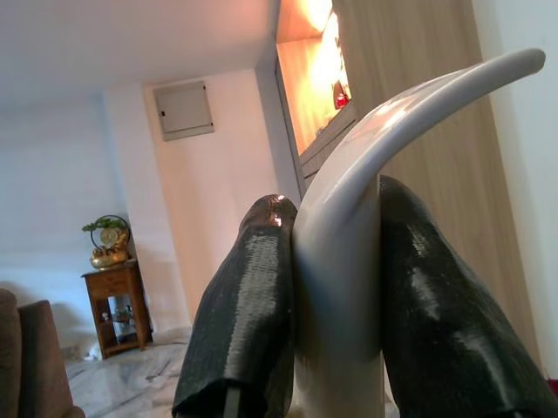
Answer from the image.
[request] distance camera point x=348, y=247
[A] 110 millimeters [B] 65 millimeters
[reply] [B] 65 millimeters
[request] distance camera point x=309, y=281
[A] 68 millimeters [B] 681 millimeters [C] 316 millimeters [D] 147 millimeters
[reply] [A] 68 millimeters
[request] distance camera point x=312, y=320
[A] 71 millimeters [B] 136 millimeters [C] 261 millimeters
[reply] [A] 71 millimeters
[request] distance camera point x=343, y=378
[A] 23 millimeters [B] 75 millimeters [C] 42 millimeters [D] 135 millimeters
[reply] [B] 75 millimeters
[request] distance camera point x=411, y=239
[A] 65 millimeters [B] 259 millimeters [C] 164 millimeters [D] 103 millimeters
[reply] [A] 65 millimeters
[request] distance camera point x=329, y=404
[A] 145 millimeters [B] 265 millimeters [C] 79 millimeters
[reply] [C] 79 millimeters
